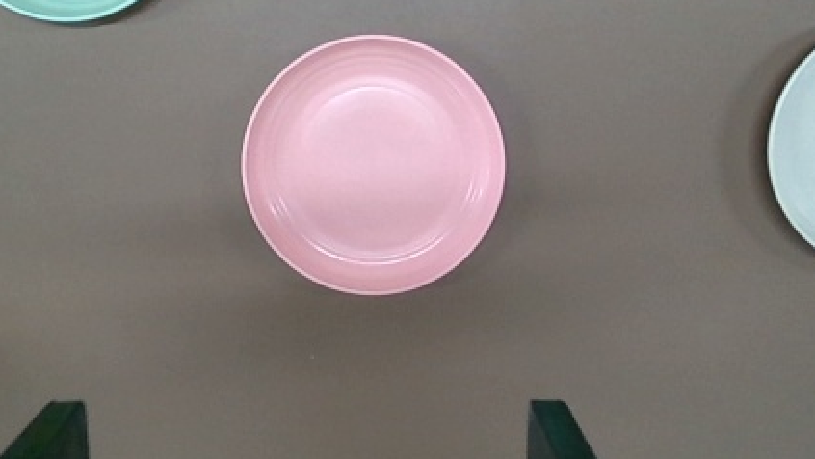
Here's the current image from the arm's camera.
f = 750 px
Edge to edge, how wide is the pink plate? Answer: From the image, the width of the pink plate is estimated at 19.6 cm.
